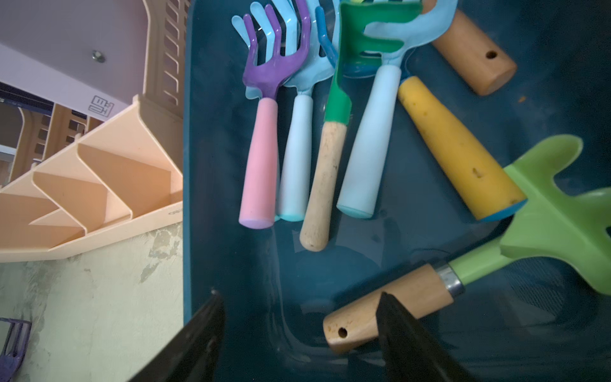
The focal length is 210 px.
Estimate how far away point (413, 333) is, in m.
0.071
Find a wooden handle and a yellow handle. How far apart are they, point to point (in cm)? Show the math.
Wooden handle: at (315, 229), depth ≈ 15.7 cm
Yellow handle: at (488, 191), depth ≈ 11.8 cm
Gap in the image plane ≈ 9.7 cm
Depth gap = 15.7 - 11.8 = 3.9 cm
Straight-line distance = sqrt(gap in the image plane^2 + depth gap^2) = sqrt(9.7^2 + 3.9^2) = 10.5 cm
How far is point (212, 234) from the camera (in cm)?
15.6
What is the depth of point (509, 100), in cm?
14.3
